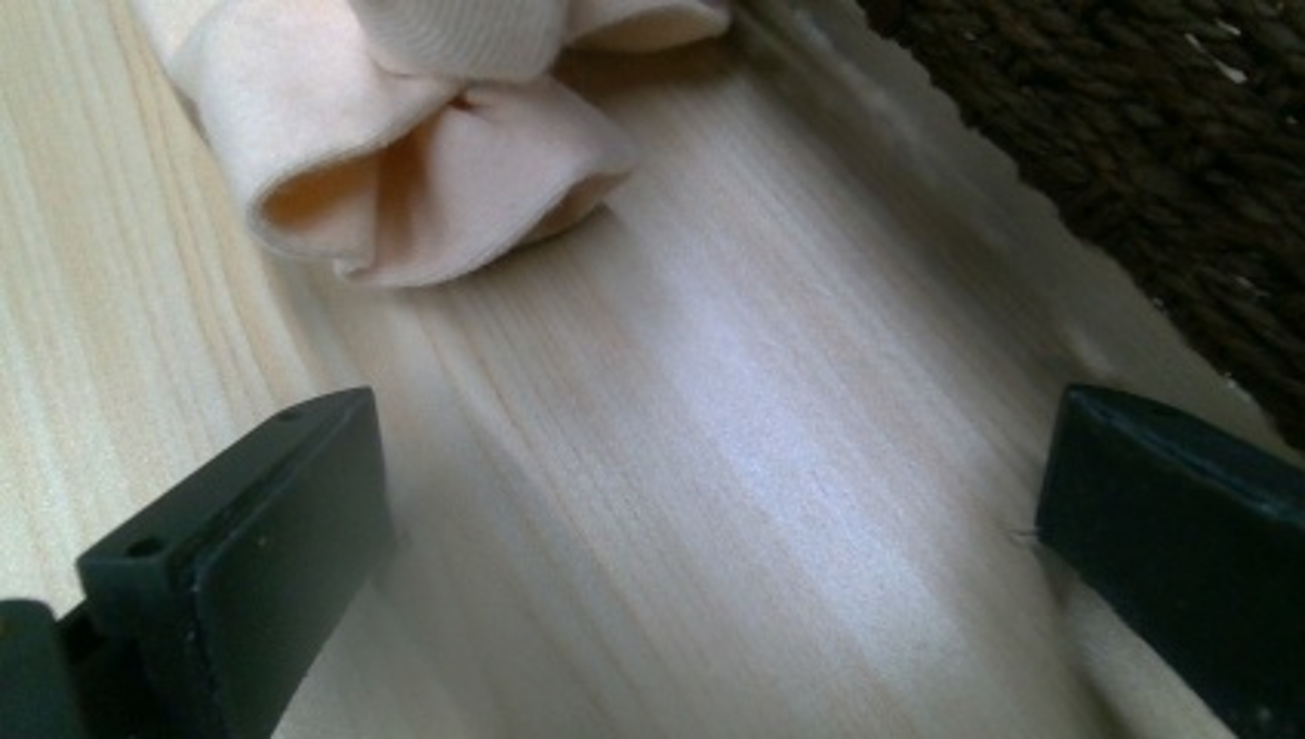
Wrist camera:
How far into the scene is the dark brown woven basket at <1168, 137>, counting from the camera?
Roughly 3.5 inches

